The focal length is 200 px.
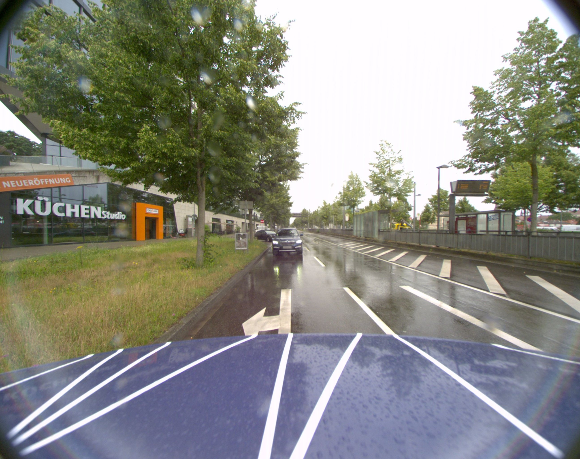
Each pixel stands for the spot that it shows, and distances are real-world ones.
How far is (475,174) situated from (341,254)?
7320 mm

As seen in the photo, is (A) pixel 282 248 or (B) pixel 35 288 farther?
(A) pixel 282 248

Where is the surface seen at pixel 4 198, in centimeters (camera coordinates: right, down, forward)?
(-1659, -190, 1181)

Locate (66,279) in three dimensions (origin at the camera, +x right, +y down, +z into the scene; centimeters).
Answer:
(-605, 128, 549)

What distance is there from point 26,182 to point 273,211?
25.4 m

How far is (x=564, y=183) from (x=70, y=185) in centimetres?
4823

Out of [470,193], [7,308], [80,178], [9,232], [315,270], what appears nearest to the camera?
[7,308]

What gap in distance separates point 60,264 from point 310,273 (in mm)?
8663

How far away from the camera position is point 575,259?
5811 millimetres

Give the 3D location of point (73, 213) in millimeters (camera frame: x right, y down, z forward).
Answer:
(-16256, -1406, 15250)

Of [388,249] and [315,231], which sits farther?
[315,231]

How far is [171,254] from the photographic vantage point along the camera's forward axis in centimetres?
1024

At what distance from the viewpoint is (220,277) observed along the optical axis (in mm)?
6247

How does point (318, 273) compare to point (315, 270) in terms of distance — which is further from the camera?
point (315, 270)

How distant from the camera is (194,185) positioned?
259 inches

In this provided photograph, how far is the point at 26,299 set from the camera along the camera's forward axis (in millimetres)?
4104

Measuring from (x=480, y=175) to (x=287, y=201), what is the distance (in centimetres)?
2847

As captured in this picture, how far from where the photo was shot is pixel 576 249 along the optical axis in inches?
227

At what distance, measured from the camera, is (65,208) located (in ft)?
48.8

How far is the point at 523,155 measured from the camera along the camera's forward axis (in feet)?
21.8

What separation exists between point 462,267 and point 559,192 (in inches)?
1326

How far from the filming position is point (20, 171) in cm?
1353

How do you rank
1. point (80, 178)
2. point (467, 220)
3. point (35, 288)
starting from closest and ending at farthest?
point (35, 288) < point (80, 178) < point (467, 220)
